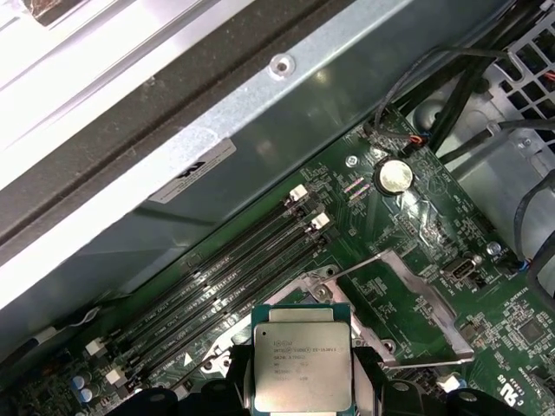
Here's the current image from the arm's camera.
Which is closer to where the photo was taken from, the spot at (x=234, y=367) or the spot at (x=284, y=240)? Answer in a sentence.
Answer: The spot at (x=234, y=367) is closer.
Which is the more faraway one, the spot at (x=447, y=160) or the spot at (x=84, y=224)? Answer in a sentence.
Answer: The farther one is the spot at (x=447, y=160).
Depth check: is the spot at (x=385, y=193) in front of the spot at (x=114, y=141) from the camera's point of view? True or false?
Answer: False.
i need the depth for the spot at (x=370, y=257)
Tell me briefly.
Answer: Roughly 20.4 centimeters from the viewpoint.
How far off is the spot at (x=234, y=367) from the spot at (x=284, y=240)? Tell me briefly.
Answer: 9.1 centimeters
